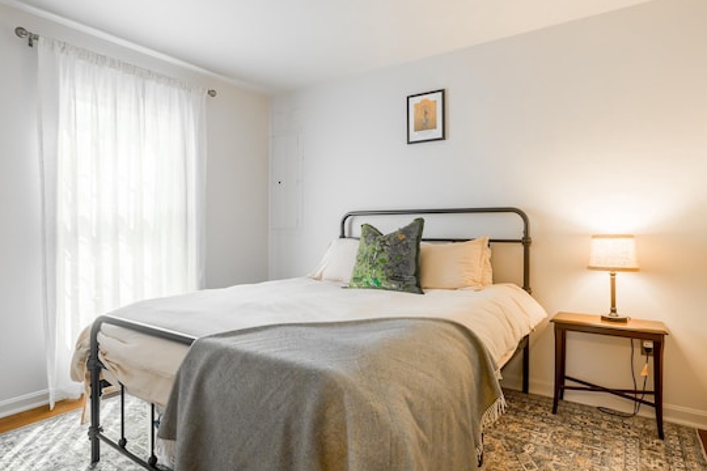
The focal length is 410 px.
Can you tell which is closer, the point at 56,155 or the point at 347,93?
the point at 56,155

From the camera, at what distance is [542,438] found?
2.24 meters

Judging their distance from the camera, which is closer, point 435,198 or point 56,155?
point 56,155

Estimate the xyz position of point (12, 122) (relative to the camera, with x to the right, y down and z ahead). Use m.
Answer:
(-2.09, -0.69, 2.43)

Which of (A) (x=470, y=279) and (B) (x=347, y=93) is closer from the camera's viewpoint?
(A) (x=470, y=279)

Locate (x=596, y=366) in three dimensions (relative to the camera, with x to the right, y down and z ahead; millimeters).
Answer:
(1580, 857, 2757)

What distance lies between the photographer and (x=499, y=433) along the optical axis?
230cm

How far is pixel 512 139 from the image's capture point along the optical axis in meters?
3.01

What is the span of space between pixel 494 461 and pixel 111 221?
280 centimetres

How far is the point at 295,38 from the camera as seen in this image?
298 cm

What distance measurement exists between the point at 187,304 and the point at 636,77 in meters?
2.95

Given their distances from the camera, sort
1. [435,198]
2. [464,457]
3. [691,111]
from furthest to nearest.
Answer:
1. [435,198]
2. [691,111]
3. [464,457]

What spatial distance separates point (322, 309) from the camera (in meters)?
1.97

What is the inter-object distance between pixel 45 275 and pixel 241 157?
1.98 m

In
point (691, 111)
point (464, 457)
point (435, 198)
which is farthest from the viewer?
point (435, 198)

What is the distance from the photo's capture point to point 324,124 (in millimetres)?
3946

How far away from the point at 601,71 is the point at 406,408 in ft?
8.66

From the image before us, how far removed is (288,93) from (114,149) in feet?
6.21

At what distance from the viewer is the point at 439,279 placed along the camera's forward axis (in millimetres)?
2707

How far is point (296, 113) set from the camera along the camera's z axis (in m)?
4.13

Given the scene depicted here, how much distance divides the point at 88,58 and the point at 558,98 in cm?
321

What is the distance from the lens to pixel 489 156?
3.10 meters

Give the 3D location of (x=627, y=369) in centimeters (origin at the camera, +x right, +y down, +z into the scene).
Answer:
(172, 84, 266)
